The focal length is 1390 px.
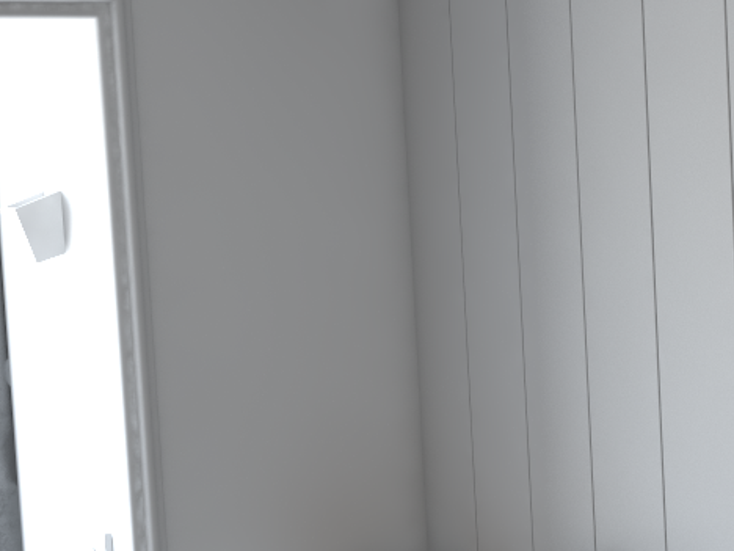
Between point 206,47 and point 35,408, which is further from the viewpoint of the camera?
point 35,408

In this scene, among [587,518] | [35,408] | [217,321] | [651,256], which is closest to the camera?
[651,256]

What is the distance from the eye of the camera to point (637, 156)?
1.97 meters

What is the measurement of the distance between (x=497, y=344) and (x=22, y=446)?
981 mm

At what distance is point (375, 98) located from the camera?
2423mm

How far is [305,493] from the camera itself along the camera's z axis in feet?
7.82

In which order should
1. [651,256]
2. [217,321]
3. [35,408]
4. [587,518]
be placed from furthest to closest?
[35,408], [217,321], [587,518], [651,256]

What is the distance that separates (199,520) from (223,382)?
228mm

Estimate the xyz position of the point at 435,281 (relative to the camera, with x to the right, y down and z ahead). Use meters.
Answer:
(0.12, 0.01, 2.42)

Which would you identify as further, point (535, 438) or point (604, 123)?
point (535, 438)

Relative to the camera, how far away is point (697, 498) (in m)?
1.93

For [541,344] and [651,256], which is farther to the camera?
[541,344]

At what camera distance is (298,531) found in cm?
238

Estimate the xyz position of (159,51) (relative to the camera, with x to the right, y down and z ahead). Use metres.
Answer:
(-0.33, -0.36, 2.20)

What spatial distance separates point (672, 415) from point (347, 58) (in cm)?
85

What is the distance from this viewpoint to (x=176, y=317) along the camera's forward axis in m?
2.24

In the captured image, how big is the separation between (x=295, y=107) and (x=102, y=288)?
0.44 m

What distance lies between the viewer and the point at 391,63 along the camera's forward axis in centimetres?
244

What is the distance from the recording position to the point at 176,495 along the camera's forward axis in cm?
225

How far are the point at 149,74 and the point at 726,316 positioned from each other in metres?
0.97

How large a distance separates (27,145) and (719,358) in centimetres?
130

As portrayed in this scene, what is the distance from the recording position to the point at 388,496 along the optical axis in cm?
247

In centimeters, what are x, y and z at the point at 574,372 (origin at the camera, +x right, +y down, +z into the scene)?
(32, 15, 213)
